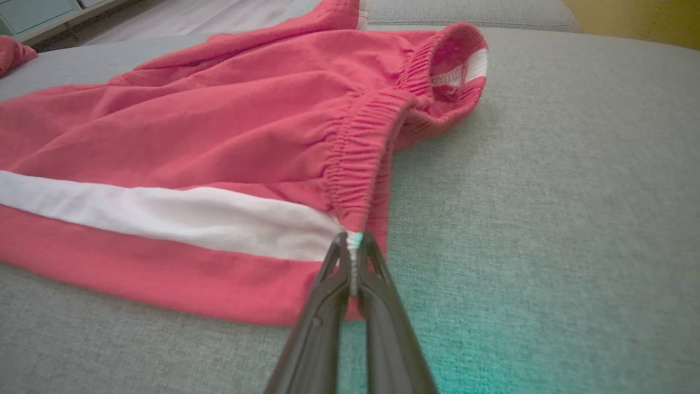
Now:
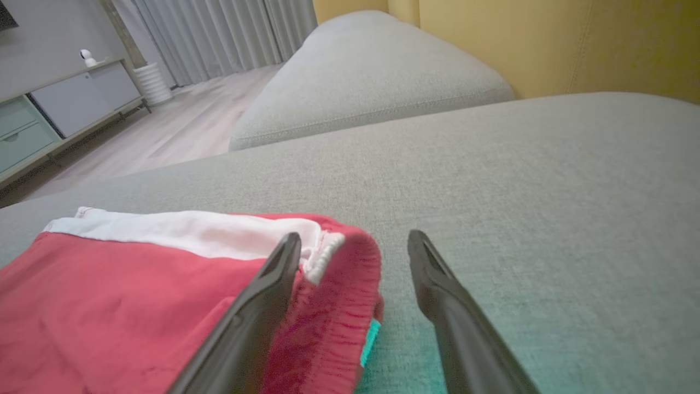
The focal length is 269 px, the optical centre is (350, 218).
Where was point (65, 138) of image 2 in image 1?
[85, 8]
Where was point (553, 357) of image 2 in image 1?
[594, 189]
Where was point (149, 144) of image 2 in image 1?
[172, 30]
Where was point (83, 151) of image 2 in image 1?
[102, 28]
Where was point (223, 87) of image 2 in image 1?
out of view
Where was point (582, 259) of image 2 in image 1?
[629, 141]
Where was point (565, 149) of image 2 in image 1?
[630, 72]
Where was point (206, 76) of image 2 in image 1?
out of view
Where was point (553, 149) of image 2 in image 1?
[620, 69]
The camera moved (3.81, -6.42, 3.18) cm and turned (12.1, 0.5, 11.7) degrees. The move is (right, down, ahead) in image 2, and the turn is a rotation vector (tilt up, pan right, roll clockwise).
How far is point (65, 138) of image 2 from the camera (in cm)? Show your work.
In image 1: (85, 8)
Lens distortion: too large to triangulate
Estimated depth ~ 174.9 cm
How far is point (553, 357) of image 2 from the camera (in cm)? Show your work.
In image 1: (594, 189)
Lens distortion: too large to triangulate
Estimated depth ~ 10.0 cm
